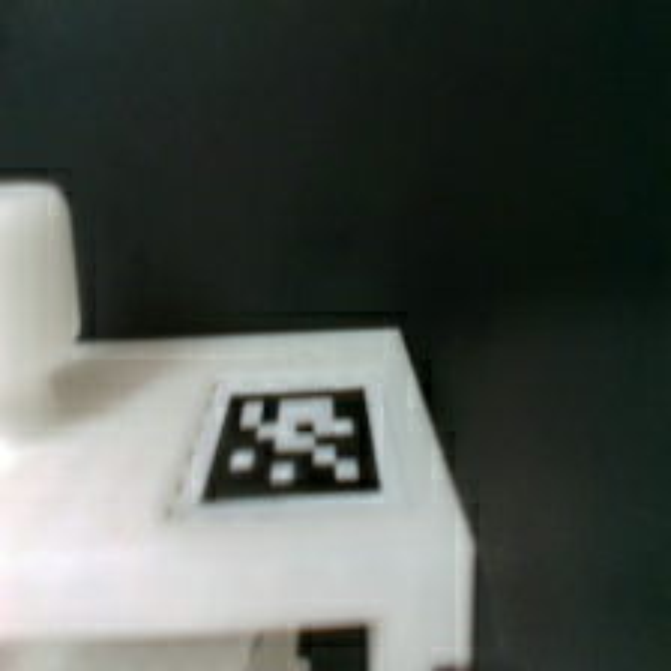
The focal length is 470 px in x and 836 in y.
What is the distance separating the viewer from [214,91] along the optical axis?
3.57 inches

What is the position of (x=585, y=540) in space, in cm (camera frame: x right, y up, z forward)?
(5.5, -2.7, 10.7)

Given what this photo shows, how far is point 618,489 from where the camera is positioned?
0.346 ft

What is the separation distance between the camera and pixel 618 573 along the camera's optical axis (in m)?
0.109

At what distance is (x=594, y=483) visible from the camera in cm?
10.5

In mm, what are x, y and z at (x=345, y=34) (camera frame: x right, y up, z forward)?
(1, 32, 90)

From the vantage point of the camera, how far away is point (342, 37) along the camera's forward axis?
0.090m

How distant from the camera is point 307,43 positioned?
0.294 ft

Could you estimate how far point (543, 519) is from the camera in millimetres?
106

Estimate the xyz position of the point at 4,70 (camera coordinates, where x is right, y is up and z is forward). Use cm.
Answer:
(-6.3, 2.7, 8.8)

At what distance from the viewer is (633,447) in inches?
4.11

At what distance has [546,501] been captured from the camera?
10.5 cm
